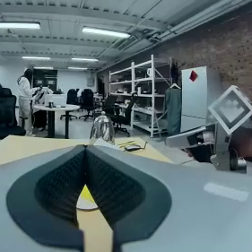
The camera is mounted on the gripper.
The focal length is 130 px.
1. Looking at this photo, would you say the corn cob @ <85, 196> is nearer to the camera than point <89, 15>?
yes
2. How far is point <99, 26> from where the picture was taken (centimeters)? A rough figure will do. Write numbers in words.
two hundred eighty-four centimetres
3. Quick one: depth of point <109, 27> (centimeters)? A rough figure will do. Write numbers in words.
two hundred ninety-seven centimetres
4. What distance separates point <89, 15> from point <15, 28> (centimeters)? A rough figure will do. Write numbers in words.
two hundred thirty-three centimetres
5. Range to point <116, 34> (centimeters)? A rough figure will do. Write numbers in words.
two hundred seventy centimetres
